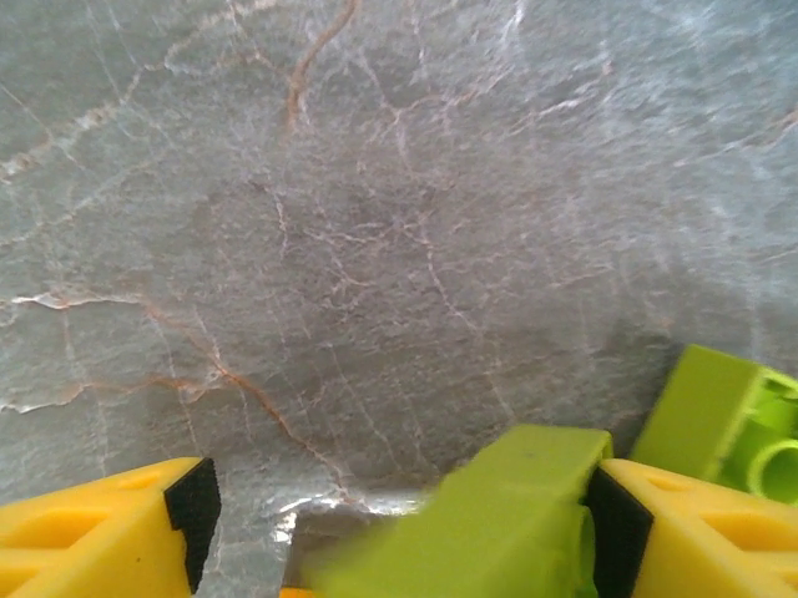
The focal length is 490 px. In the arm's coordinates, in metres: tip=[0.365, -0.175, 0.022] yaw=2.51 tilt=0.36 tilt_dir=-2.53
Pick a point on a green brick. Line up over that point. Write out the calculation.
Green brick: at (524, 511)
Where the gripper would land: (399, 481)
Error right in the picture ≈ 0.018 m
Error up in the picture ≈ 0.002 m
Picture right, in the arm's axes = (cos(yaw), sin(yaw)) = (cos(2.51), sin(2.51)) = (-0.807, 0.590)
Picture up, in the arm's axes = (-sin(yaw), cos(yaw)) = (-0.590, -0.807)
Move = error right · picture right + error up · picture up = 0.018 · (-0.807, 0.590) + 0.002 · (-0.590, -0.807) = (-0.016, 0.009) m
Target = tip + move = (0.365, -0.175) + (-0.016, 0.009) = (0.349, -0.166) m
Distance to move = √((-0.016)² + 0.009²) = 0.018 m
Lined up to begin with (within 0.02 m)? 0.018 < 0.02, so yes
